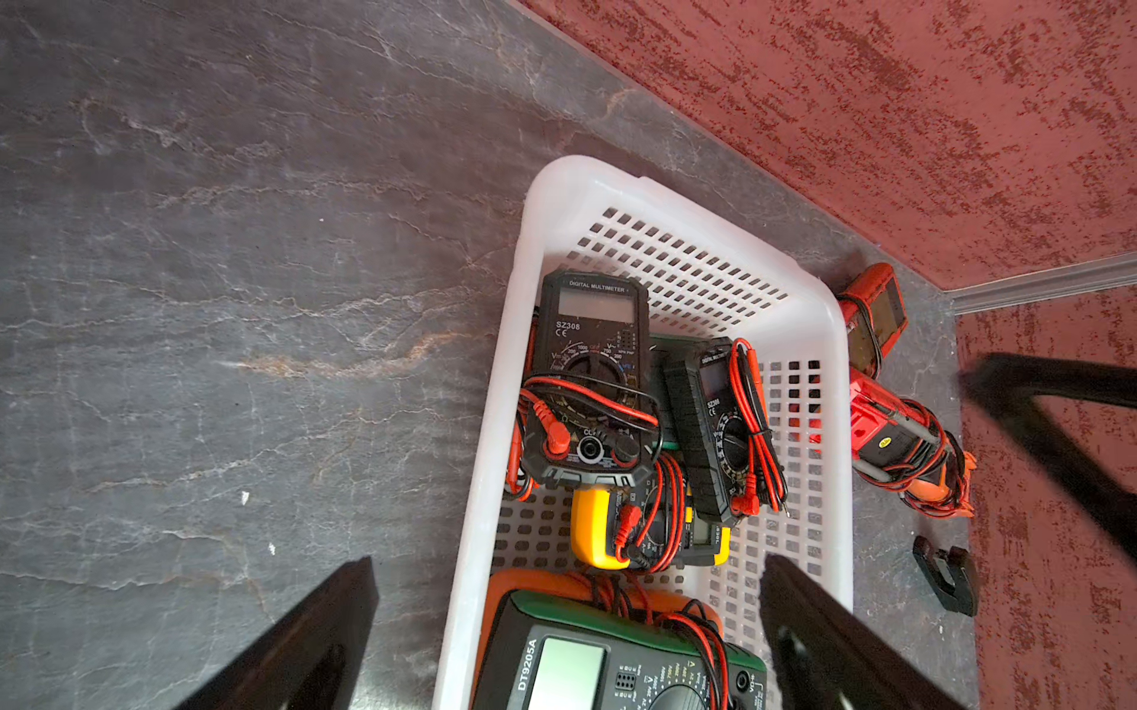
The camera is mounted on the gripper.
If the dark multimeter located at <570, 657> and the orange multimeter located at <874, 314> swapped places, which way would the orange multimeter located at <874, 314> have to move across the image, right or left?
A) right B) left
B) left
Is it true or false that the dark multimeter located at <570, 657> lies on the side of the orange multimeter located at <874, 314> opposite the right?
A) false B) true
B) true
